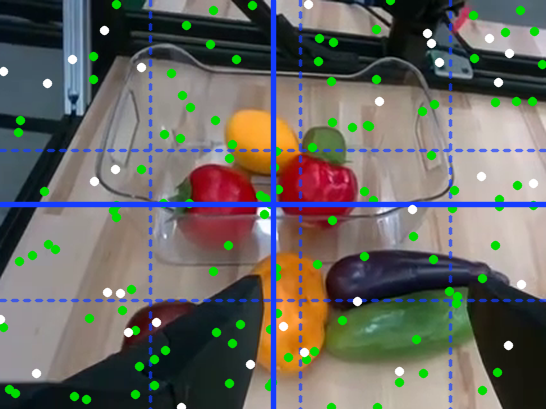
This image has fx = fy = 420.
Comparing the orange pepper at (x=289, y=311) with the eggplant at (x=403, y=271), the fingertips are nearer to the orange pepper.
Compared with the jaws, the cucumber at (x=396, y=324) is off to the right.
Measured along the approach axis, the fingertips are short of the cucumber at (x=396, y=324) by 17 cm.
